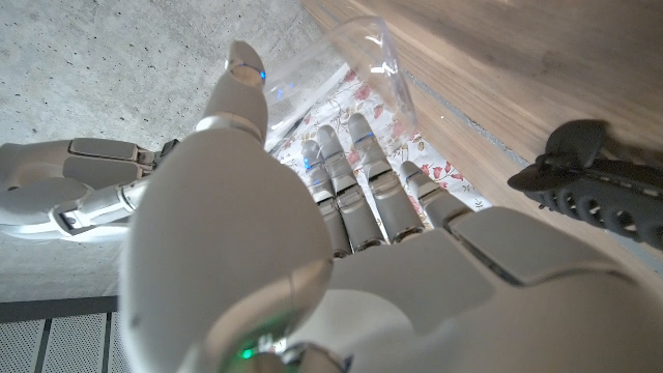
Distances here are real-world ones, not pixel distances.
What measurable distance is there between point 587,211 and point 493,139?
5.41 inches

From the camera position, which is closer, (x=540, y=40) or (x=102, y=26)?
(x=540, y=40)

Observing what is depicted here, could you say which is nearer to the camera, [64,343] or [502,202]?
[502,202]

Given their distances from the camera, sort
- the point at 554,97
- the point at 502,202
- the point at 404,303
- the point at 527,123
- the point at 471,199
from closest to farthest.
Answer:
the point at 404,303 < the point at 554,97 < the point at 527,123 < the point at 502,202 < the point at 471,199

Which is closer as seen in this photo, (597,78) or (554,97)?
(597,78)

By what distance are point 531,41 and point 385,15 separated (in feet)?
0.562

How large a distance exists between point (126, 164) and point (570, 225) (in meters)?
0.439

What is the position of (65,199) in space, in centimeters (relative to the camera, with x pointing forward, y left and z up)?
(15.2, 17.2, -0.4)

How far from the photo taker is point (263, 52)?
71.7 centimetres

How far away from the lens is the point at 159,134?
0.754 metres

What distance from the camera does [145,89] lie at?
654 mm

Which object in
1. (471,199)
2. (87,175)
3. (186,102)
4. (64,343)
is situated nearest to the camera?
(87,175)

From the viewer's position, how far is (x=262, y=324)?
0.145ft

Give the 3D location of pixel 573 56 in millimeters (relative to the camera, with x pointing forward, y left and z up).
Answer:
(110, -117, 59)

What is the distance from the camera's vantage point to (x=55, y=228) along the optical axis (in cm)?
14.8

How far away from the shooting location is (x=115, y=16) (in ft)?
1.740

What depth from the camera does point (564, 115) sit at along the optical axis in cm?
14.0

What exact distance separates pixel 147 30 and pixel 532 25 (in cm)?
76.9

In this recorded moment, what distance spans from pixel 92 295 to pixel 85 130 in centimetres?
92.8

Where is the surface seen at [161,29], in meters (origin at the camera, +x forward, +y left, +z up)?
(0.580, 0.416, 0.377)

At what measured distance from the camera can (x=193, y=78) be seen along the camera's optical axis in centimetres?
68.3

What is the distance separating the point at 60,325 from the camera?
103.8 centimetres

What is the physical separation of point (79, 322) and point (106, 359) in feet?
0.688
